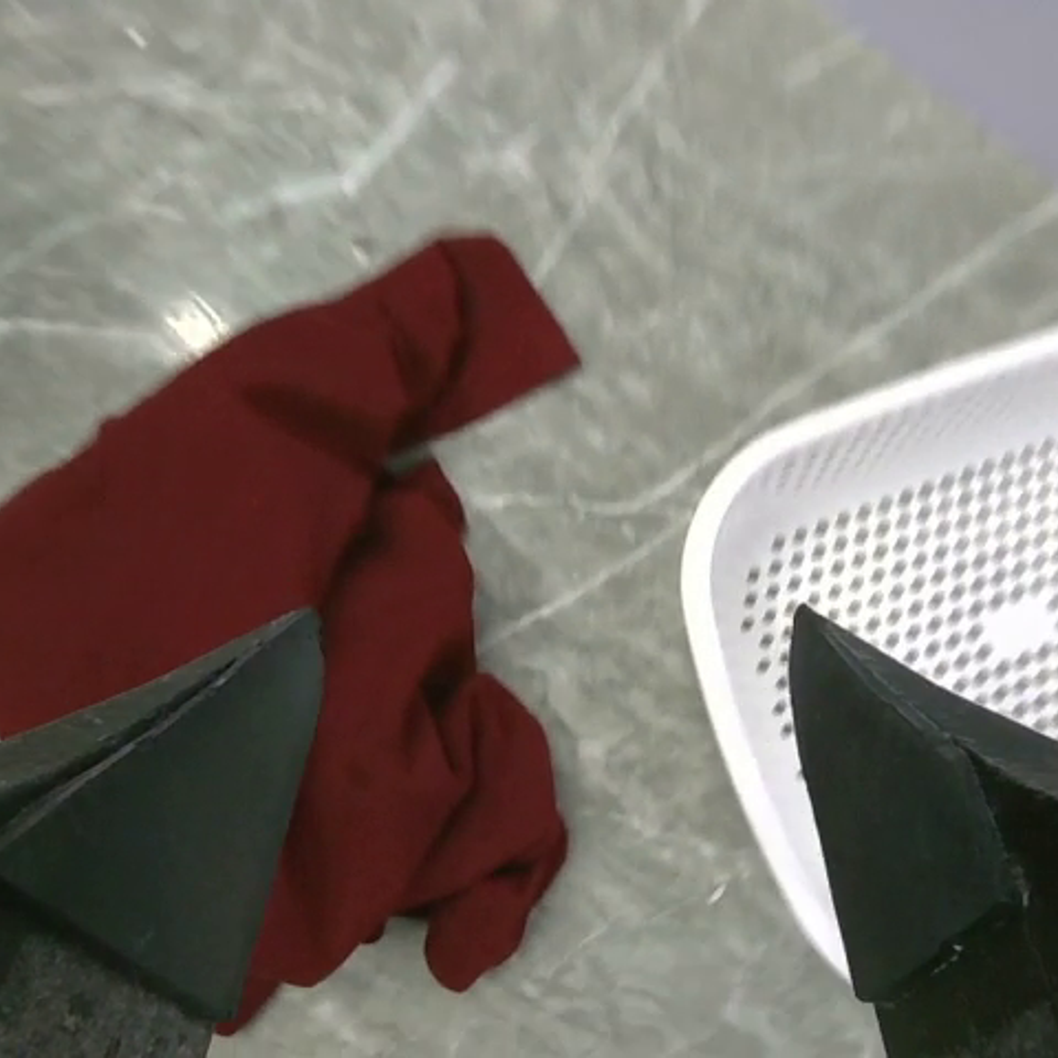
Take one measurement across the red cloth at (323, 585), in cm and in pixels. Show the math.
Real size ~ 26.0 cm
Opposite edges: (165, 384), (552, 877)
Size in pixels = sqrt((552 - 165)**2 + (877 - 384)**2) = 627 px
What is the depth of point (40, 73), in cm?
45.9
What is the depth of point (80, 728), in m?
0.094
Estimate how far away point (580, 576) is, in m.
0.427
